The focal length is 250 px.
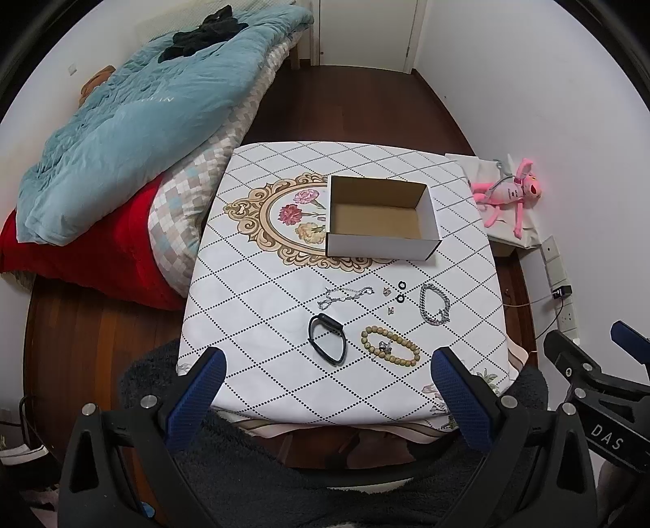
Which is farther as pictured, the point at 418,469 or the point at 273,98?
the point at 273,98

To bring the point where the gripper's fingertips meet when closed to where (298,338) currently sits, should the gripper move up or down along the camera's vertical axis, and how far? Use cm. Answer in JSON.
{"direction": "down", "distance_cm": 5.9}

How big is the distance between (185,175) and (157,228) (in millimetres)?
141

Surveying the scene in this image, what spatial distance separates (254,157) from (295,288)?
0.336 m

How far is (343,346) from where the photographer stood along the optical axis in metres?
0.356

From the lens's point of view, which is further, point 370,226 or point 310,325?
point 370,226

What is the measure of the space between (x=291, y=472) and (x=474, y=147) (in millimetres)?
1563

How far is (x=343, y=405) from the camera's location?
0.324 m

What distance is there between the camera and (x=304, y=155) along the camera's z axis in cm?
51.3

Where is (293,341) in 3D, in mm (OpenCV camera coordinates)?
(-49, 98, 359)

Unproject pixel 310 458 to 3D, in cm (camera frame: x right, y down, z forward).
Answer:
(-5.0, 56.5, 61.7)

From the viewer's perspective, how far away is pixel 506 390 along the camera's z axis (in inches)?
12.89

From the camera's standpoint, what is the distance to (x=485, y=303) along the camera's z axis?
15.20 inches

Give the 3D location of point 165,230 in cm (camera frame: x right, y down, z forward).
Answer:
(-31.7, -8.9, 41.0)

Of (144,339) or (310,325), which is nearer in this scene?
(310,325)

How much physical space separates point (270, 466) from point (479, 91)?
1672 mm

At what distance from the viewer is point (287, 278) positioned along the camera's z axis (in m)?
0.398

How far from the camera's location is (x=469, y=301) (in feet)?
1.275

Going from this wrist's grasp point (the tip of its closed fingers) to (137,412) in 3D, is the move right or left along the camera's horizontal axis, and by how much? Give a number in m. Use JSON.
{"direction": "left", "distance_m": 0.063}

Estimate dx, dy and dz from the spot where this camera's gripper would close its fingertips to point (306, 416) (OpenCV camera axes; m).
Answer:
(-0.028, 0.166, 0.186)

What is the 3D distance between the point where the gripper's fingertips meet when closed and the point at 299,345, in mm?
240

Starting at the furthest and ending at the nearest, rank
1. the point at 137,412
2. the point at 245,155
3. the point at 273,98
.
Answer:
the point at 273,98
the point at 245,155
the point at 137,412

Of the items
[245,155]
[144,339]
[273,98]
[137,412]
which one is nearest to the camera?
[137,412]

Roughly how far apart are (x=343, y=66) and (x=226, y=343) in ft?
7.982

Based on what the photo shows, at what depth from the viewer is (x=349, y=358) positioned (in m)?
0.351

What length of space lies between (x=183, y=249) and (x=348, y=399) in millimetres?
402

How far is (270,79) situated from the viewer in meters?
0.787
